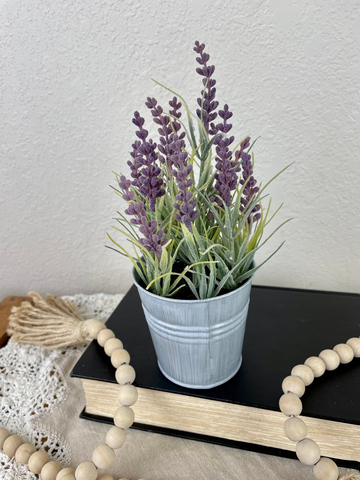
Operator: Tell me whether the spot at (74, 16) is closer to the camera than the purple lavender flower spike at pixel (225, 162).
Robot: No.
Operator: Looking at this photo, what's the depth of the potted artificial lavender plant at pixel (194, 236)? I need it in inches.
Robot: Around 13.4in.
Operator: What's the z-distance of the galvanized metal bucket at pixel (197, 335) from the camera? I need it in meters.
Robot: Roughly 0.363m.
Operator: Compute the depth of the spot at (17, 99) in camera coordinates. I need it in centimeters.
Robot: 52.8cm or so.
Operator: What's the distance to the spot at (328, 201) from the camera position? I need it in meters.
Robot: I'd say 0.539m.
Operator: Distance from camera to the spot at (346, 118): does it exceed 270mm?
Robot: Yes.
